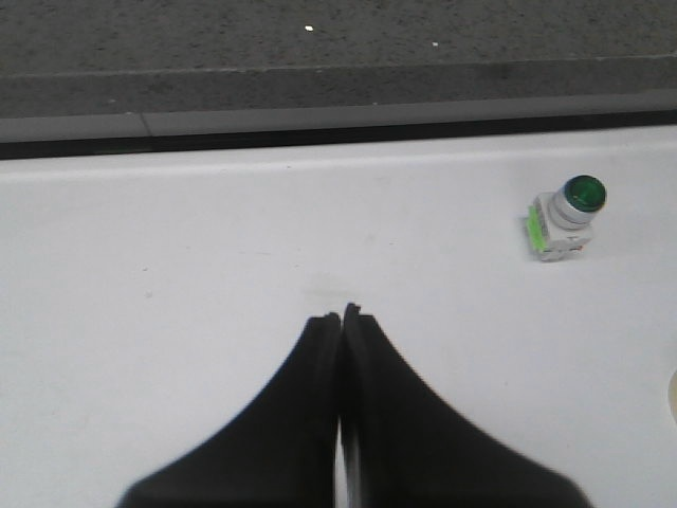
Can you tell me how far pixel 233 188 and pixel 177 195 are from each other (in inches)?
1.65

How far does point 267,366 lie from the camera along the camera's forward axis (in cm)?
34.6

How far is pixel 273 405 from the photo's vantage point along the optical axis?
8.0cm

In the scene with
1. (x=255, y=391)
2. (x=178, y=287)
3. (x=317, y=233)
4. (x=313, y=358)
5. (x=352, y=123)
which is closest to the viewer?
(x=313, y=358)

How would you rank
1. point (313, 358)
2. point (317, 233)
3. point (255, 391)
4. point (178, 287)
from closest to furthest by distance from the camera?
point (313, 358), point (255, 391), point (178, 287), point (317, 233)

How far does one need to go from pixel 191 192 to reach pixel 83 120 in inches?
3.45

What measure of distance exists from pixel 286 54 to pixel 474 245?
0.193 m

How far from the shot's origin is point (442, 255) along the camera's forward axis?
15.25 inches

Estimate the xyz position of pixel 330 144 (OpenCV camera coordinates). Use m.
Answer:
(-0.007, -0.071, 0.426)

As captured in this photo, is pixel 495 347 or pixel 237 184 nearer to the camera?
pixel 495 347

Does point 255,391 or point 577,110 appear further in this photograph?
point 577,110

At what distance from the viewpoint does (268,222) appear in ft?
1.279

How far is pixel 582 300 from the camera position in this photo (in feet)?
1.242

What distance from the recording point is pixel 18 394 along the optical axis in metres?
0.328

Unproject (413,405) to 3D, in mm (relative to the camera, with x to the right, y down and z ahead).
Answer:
(11, 26, 78)

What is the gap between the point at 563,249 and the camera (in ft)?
1.190

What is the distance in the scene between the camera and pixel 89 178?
396mm

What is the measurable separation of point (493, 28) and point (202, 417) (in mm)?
320

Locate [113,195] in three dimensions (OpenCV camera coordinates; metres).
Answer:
(-0.169, -0.026, 0.391)

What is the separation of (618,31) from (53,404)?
1.463 feet

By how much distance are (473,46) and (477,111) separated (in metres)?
0.076

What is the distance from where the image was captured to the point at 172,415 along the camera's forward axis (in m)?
0.329

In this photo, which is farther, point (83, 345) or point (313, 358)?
point (83, 345)
